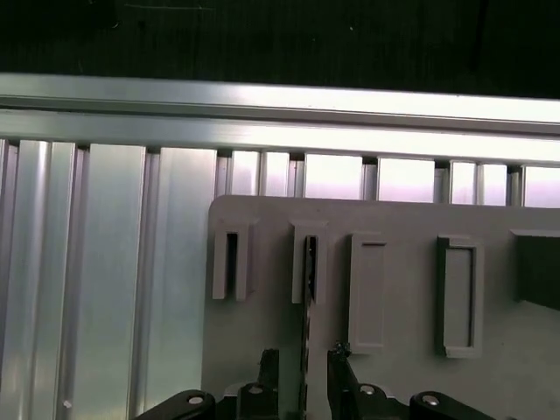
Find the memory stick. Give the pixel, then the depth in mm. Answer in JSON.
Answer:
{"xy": [308, 290], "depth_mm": 158}

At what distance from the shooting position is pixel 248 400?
11.0 centimetres

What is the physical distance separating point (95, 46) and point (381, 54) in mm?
833

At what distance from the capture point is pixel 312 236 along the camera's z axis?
160mm

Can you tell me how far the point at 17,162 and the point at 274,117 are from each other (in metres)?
0.144

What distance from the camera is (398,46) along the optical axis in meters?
1.003

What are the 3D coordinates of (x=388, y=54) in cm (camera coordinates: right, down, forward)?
(31.8, -46.6, 100.2)

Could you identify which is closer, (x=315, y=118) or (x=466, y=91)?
(x=315, y=118)

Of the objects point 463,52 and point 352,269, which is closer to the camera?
point 352,269

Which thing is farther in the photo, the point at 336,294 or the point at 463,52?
the point at 463,52

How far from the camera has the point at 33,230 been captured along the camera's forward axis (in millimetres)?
188

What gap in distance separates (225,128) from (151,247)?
0.076 meters

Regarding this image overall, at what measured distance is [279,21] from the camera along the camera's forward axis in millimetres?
1003

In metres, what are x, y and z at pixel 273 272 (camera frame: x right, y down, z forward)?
(-0.003, 0.030, 0.180)

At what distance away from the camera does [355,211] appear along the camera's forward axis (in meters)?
0.180

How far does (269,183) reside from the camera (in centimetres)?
18.7

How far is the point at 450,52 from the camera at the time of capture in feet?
3.288

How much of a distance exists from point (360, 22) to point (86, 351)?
1092 mm
